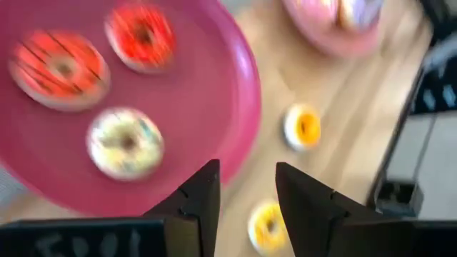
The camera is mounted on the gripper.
For the tool to point directly at the orange mini donut located at (59, 71), does it move up or down in the camera picture? Reply in plain English. It's up.
Tell me how far the end effector's fingertips are from the sprinkled donut located at (124, 136). In m, please. No need to be exact. Reply in plain English. Around 0.12 meters, I'd say.
Give the horizontal offset in the image from the fingertips to the orange mini donut located at (59, 71). In m, please. No need to be exact. Reply in plain English. About 0.12 meters left.
What is the forward (approach-axis) distance from the jaw tips to the orange mini donut located at (59, 71)? In m, please. No need to be exact. Reply in plain English. Roughly 0.06 meters ahead of the tips.
